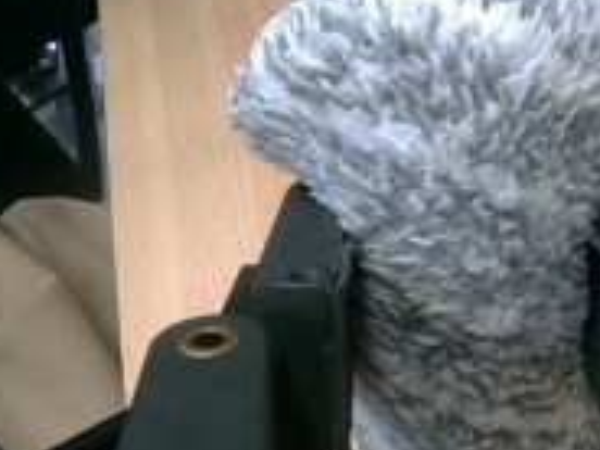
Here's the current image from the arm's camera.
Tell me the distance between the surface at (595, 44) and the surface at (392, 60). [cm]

Around 2.3 centimeters

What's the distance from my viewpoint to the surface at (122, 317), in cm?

Around 23.2 centimeters

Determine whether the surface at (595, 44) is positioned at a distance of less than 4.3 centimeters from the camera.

No

